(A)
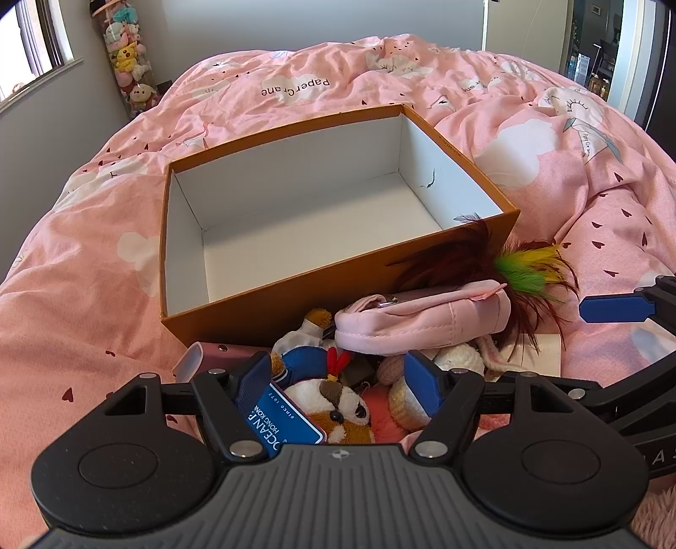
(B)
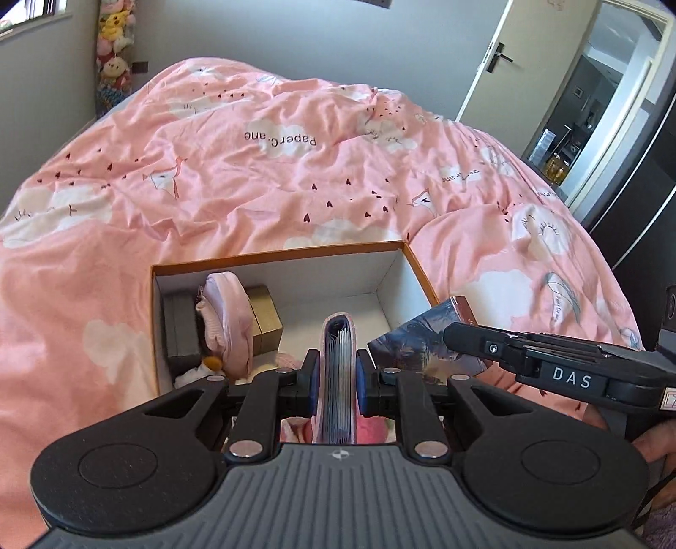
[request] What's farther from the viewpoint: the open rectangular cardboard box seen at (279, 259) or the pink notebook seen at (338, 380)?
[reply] The open rectangular cardboard box
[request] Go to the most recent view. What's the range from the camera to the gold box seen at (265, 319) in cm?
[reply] 34.0cm
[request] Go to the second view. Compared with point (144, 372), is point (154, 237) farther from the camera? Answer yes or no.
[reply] Yes
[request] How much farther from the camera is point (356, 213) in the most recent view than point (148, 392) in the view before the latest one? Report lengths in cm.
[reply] 45.7cm
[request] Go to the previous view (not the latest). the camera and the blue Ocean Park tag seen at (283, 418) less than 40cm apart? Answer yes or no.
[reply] Yes
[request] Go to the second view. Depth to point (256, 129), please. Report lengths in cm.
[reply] 63.7cm
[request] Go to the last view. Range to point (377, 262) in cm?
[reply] 40.7cm
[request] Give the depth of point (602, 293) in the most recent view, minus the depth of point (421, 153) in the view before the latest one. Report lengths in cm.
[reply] 22.4cm
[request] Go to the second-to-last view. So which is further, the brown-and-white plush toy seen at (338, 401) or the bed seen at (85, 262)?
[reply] The bed
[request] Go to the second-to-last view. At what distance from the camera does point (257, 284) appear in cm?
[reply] 34.5cm
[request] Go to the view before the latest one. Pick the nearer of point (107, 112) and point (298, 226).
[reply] Point (298, 226)
